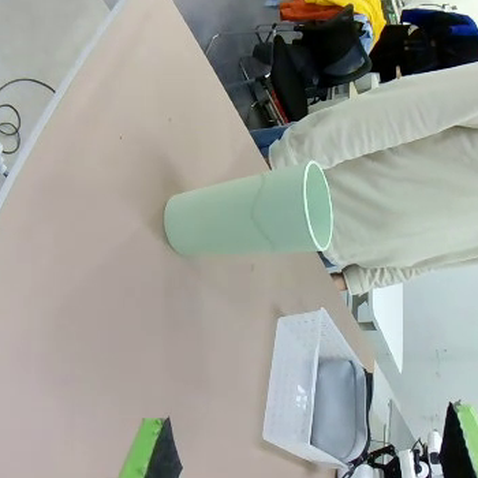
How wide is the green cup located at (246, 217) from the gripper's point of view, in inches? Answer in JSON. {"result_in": 3}
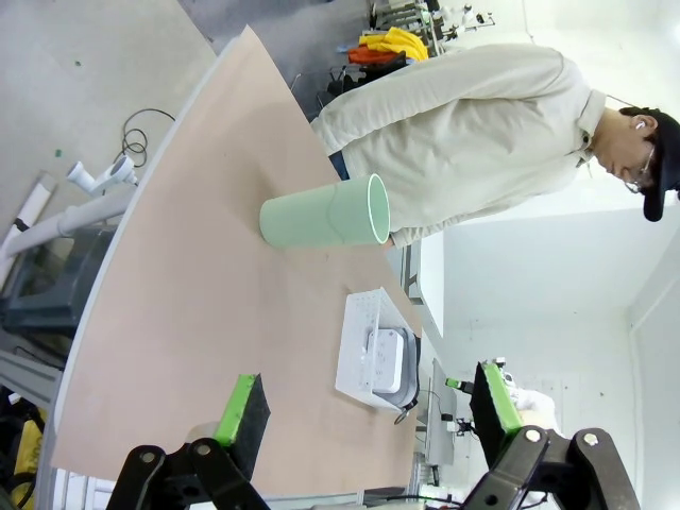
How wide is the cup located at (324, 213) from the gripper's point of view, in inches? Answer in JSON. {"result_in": 3}
